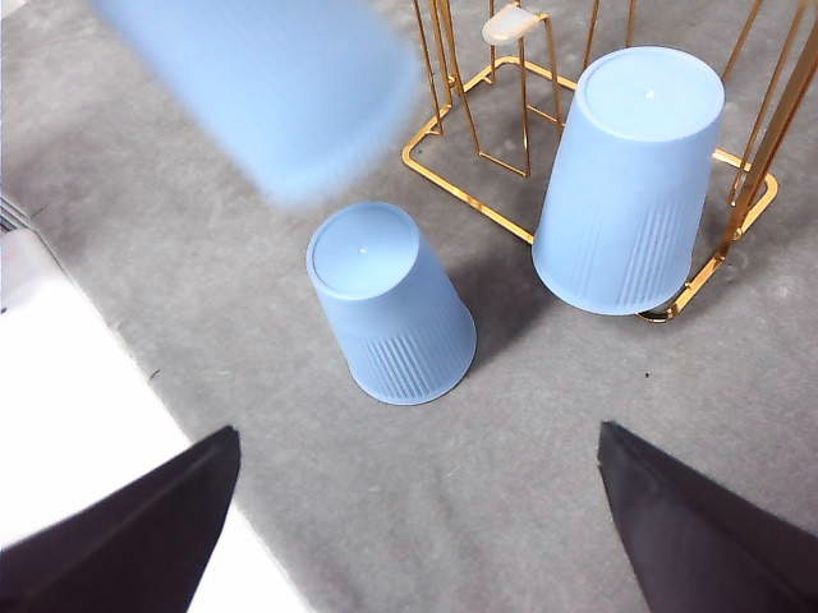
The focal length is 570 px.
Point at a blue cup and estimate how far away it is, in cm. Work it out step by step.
Position in the image: (401, 325)
Opposite edges: (334, 331), (445, 276)
Apparent size = √((445 - 334)² + (331 - 276)²) = 124 px
Actual size ≈ 6.3 cm
Distance = focal length · actual size / apparent size = 570 · 6.3 / 124 = 29.0 cm
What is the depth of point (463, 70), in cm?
46.9
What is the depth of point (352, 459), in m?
0.334
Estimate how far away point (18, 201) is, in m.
0.505
